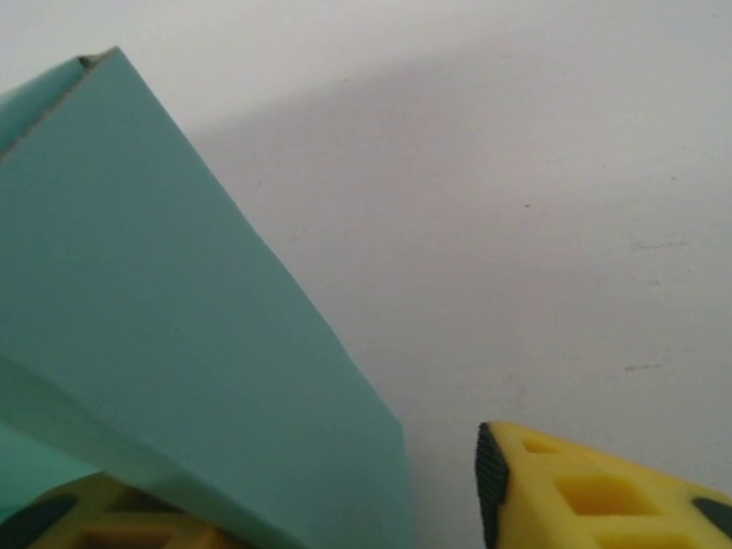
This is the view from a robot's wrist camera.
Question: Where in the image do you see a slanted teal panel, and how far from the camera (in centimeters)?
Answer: (137, 327), 5.1 centimetres

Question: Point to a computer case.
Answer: I can't tell, because I don't see any computer case.

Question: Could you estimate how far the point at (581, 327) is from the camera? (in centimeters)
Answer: Maybe 12.8 centimetres.

